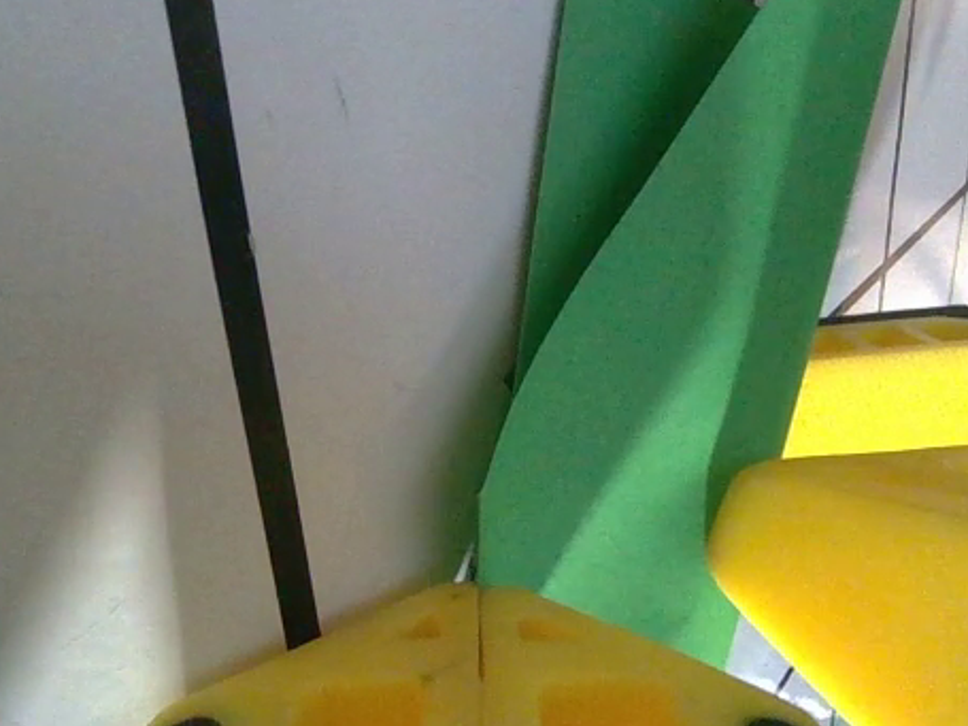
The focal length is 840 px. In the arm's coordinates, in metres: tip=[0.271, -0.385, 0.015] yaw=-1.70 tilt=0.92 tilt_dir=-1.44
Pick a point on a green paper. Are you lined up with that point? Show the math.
Green paper: at (658, 390)
Where the gripper would land if it went straight down: (437, 613)
Error right in the picture ≈ 0.026 m
Error up in the picture ≈ 0.023 m
Picture right, in the arm's axes = (cos(yaw), sin(yaw)) = (cos(-1.70), sin(-1.70)) = (-0.129, -0.992)
Picture up, in the arm's axes = (-sin(yaw), cos(yaw)) = (0.992, -0.129)
Move = error right × picture right + error up × picture up = 0.026 × (-0.129, -0.992) + 0.023 × (0.992, -0.129) = (0.019, -0.029) m
Target = tip + move = (0.271, -0.385) + (0.019, -0.029) = (0.290, -0.414) m
Distance to move = √(0.019² + (-0.029)²) = 0.035 m
Lined up (within 0.02 m)? 0.035 ≥ 0.02, so no
